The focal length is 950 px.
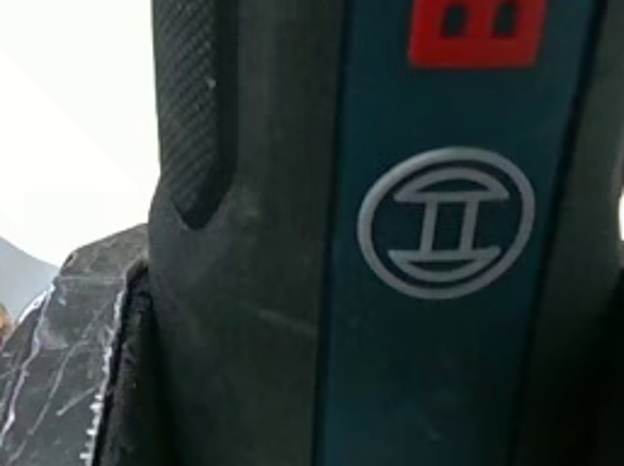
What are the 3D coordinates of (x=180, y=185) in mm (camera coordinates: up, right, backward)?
(3, -9, -67)

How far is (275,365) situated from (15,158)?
1.283 feet

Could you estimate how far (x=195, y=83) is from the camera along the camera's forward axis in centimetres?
6.2

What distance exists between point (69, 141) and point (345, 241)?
40.6 centimetres

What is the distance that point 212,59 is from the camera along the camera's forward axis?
6.0cm

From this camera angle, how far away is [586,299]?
7.2cm

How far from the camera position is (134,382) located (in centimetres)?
6.9

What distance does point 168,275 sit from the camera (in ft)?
0.23

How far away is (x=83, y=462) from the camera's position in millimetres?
61

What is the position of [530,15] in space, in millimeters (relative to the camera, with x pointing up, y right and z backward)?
(13, 13, -57)

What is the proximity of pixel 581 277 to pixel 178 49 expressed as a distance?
3.3 centimetres

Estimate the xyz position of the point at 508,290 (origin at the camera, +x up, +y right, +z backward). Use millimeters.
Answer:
(-4, 14, -66)

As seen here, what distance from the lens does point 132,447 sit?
0.222ft

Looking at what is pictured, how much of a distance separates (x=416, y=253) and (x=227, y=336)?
1.5 centimetres

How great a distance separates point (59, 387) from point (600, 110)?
0.04 m

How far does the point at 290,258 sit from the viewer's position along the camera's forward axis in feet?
0.21

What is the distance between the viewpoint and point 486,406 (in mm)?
72

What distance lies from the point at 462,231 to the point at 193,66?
0.02 metres
